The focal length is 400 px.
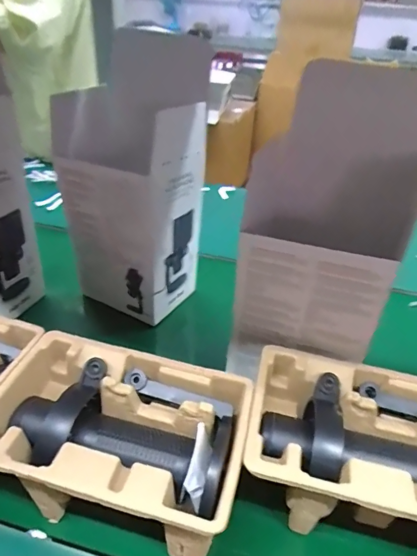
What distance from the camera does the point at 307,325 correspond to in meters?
0.420

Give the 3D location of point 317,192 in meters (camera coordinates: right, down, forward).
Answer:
(0.121, -0.095, 0.444)

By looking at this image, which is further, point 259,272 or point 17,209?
point 17,209

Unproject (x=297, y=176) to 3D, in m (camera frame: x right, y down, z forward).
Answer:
(0.094, -0.107, 0.421)

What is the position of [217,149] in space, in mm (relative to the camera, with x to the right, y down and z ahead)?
(32, -466, 1447)

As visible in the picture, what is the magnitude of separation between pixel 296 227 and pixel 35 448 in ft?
1.103

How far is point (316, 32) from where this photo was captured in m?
1.675

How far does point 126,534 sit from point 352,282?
0.322 meters

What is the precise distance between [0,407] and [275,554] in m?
0.290

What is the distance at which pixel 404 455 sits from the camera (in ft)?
1.247

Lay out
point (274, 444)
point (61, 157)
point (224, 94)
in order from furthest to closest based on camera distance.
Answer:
point (224, 94)
point (61, 157)
point (274, 444)

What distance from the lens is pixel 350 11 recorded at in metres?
1.661

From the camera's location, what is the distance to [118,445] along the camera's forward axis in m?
0.364

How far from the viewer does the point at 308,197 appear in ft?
1.446

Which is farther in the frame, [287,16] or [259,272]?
[287,16]

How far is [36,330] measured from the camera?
43.1 cm

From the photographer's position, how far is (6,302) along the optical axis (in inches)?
22.11

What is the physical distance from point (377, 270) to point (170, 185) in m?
0.270

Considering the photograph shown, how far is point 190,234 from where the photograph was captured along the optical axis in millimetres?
588

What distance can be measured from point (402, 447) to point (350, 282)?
16.8 cm

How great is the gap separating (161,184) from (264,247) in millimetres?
182

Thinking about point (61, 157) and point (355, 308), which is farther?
point (61, 157)

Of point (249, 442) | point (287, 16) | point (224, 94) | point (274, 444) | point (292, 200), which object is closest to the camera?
point (249, 442)
